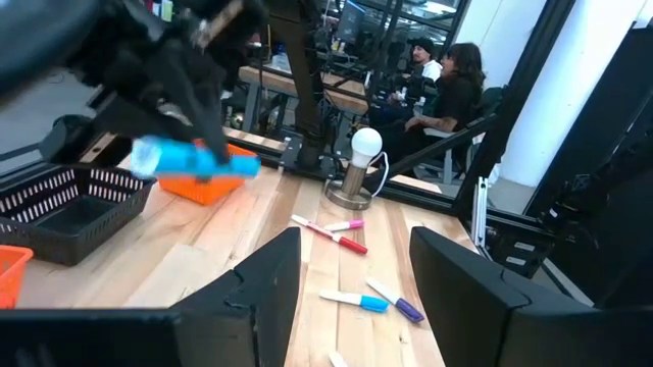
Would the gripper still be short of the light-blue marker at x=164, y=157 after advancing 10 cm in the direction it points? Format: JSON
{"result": false}
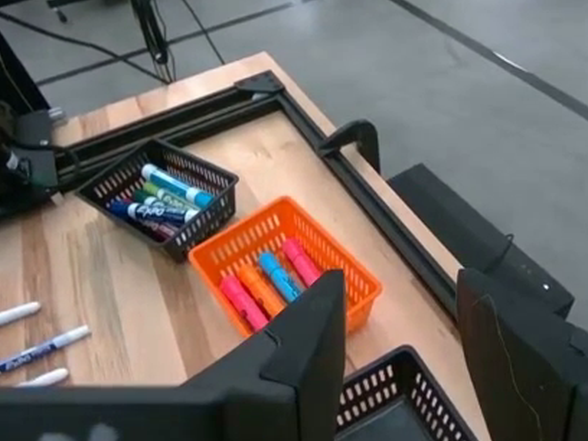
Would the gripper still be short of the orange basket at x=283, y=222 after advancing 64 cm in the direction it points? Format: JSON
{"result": false}
